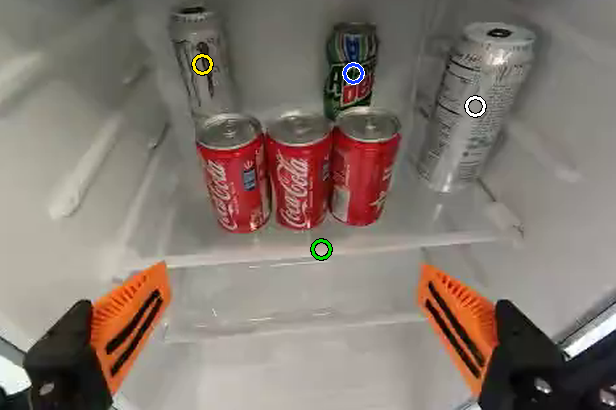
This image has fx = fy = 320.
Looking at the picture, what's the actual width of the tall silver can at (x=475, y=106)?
About 65 mm.

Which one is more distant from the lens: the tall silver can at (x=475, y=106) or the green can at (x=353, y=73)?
That would be the green can.

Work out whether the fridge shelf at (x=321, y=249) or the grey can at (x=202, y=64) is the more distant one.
I think the grey can.

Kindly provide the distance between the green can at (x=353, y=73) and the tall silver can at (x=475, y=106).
Best guess: 165 mm.

